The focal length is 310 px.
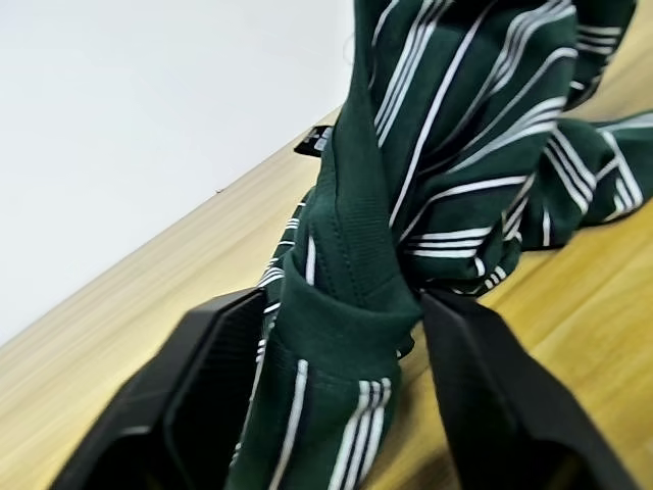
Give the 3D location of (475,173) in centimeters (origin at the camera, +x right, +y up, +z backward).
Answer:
(5.0, 3.2, -10.8)

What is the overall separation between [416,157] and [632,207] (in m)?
0.11

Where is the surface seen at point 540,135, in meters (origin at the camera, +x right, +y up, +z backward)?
(0.068, 0.042, -0.100)

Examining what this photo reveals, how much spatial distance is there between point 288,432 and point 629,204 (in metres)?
0.17

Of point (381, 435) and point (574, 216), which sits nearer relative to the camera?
point (381, 435)

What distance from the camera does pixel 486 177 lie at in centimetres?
10.7

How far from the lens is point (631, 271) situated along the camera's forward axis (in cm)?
12.0

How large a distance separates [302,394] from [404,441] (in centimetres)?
4.1

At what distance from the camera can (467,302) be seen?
0.08m

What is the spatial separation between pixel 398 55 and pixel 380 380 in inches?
4.27

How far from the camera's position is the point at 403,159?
0.359 feet

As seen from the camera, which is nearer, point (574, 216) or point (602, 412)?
point (602, 412)

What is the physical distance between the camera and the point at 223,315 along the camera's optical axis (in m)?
0.07

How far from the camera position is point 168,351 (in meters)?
0.06

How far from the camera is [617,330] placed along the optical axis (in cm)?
10.7

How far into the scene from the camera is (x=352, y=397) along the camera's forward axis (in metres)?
0.10

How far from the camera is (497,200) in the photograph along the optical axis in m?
0.11

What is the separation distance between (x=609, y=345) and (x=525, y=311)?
0.091 feet

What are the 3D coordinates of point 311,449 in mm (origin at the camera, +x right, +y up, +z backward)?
(-6, -58, -97)

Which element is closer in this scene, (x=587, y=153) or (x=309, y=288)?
(x=309, y=288)

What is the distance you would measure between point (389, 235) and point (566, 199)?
0.303 feet
